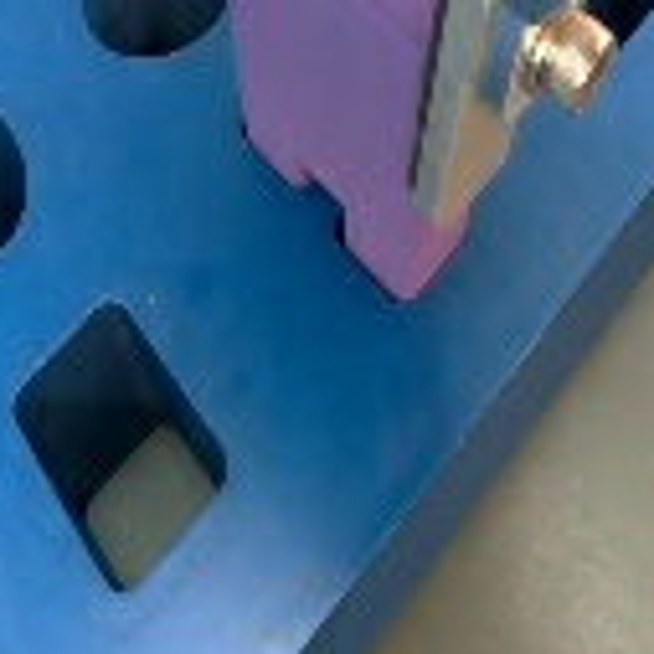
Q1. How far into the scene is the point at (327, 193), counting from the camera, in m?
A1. Roughly 0.181 meters from the viewpoint.

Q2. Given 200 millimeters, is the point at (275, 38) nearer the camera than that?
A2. yes

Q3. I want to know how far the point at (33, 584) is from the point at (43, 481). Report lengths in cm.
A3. I'd say 1.5 centimeters.

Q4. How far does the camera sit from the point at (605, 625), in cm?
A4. Looks like 19.2 centimeters.

